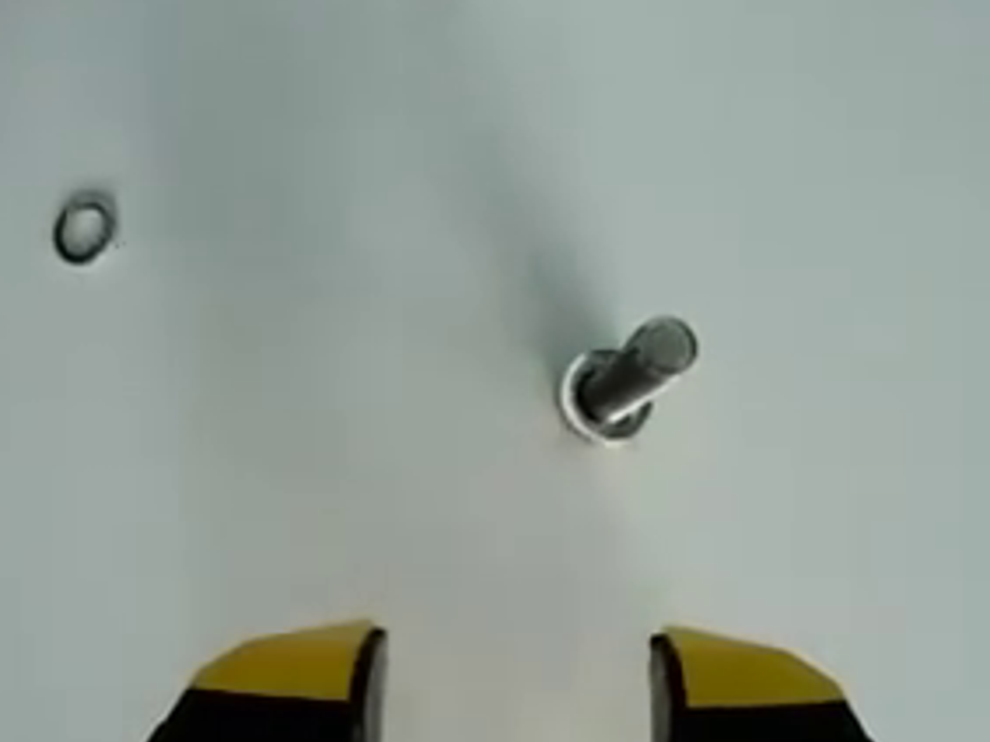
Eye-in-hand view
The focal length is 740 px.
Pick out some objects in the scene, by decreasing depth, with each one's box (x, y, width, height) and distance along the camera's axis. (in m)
small metal nut: [52, 189, 67, 77], 0.166 m
silver metal bolt: [560, 318, 140, 126], 0.140 m

